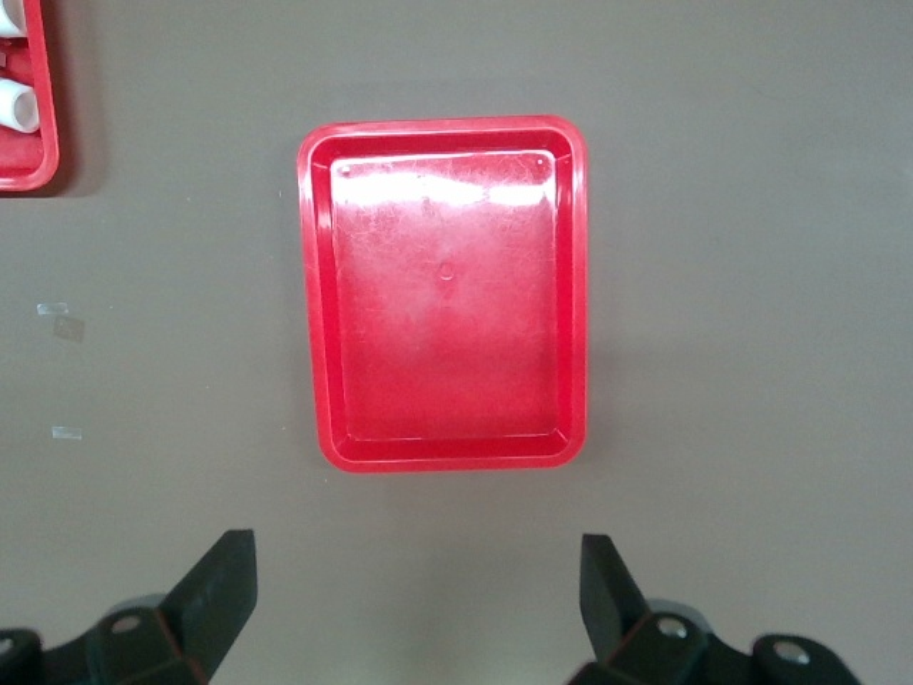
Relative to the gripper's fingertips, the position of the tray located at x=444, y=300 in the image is higher.
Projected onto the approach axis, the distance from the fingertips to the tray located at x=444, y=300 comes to 39.5 cm.
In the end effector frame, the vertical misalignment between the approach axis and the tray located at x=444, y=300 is 5.8 cm up.
